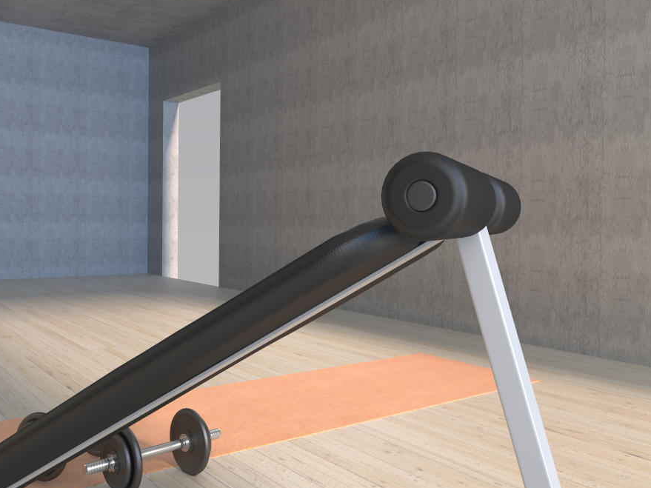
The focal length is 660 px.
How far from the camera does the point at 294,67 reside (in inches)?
217

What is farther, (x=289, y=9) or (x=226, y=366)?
(x=289, y=9)

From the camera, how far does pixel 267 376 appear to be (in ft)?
9.44

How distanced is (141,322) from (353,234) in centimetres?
390

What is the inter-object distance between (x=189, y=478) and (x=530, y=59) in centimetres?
290

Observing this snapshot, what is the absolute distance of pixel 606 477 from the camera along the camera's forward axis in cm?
176

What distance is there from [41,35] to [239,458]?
6837 mm

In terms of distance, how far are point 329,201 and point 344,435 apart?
10.5 feet

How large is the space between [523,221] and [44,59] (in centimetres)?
595

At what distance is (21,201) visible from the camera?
287 inches

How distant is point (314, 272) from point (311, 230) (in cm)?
467

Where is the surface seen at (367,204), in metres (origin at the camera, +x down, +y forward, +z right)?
(-0.29, 4.76, 0.31)

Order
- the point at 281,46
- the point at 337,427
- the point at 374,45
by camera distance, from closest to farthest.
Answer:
the point at 337,427 < the point at 374,45 < the point at 281,46

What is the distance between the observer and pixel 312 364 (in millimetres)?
3114

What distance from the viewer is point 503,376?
75cm

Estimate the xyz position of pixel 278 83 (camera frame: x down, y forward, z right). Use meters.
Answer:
(-1.40, 5.71, -0.41)

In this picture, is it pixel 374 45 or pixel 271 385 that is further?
pixel 374 45

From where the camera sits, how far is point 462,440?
2.05 meters

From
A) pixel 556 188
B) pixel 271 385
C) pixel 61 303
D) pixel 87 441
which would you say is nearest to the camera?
pixel 87 441

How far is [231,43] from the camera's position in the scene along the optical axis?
639cm

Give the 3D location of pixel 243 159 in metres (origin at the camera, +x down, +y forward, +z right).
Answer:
(-0.80, 6.23, -0.78)

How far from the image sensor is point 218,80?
661cm
